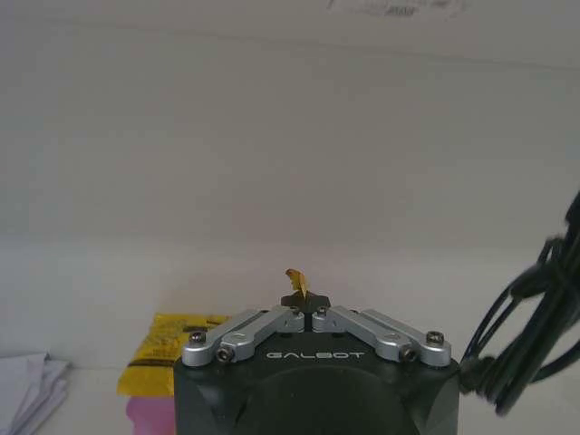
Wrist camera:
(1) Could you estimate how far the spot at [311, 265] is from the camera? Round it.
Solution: The depth of the spot at [311, 265] is 0.43 meters.
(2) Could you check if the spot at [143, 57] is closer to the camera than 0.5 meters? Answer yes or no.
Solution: Yes
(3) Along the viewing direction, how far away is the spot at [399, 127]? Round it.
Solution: The camera sees the spot at [399, 127] at a depth of 0.41 meters.
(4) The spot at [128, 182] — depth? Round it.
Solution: The estimated depth of the spot at [128, 182] from the camera is 0.39 meters.
